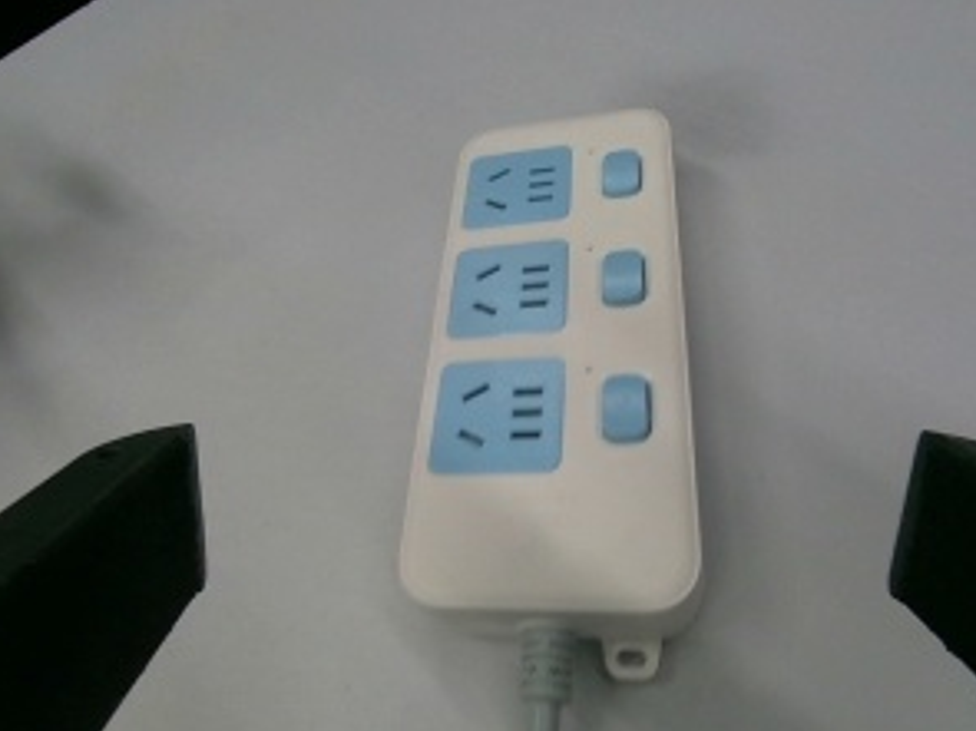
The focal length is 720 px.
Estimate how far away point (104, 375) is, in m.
0.279
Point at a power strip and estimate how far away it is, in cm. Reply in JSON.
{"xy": [554, 544], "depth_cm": 16.5}
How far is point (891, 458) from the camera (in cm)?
18.4
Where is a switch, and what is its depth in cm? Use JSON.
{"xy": [626, 395], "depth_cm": 18.0}
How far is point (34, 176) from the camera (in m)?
0.372
